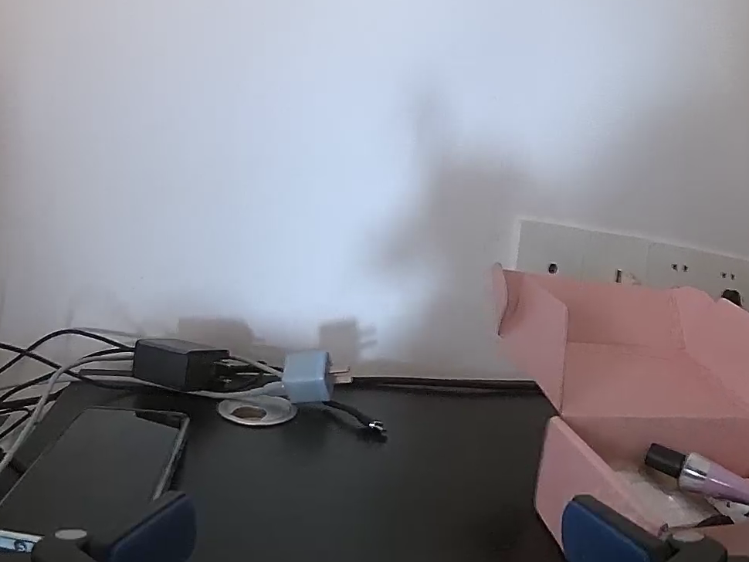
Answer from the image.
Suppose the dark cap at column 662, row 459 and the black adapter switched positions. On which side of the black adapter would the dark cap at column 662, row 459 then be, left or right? left
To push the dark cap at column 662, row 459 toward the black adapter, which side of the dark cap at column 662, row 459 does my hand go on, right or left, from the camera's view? right
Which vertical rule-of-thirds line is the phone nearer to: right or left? left
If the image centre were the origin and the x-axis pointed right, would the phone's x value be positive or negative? negative
